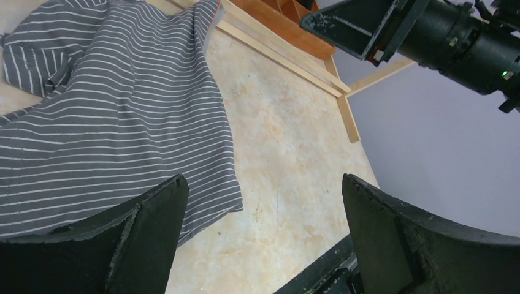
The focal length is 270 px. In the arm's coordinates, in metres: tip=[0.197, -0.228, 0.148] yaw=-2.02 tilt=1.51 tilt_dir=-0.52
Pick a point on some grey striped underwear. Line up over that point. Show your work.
Grey striped underwear: pixel (125, 127)
Going straight down, the gripper lands at: (152, 233)
Gap right in the image ~ -0.055 m
Gap up in the image ~ 0.077 m
Image right, in the arm's axes = (cos(yaw), sin(yaw)) = (cos(-2.02), sin(-2.02)) = (-0.434, -0.901)
Image up, in the arm's axes = (-sin(yaw), cos(yaw)) = (0.901, -0.434)
Move = gap right * image right + gap up * image up = -0.055 * (-0.434, -0.901) + 0.077 * (0.901, -0.434) = (0.093, 0.016) m
New position = tip + move = (0.197, -0.228) + (0.093, 0.016) = (0.290, -0.212) m
Length of the move = sqrt(0.093**2 + 0.016**2) = 0.094 m
Lined up already (within 0.02 m)? 0.094 >= 0.02, so no
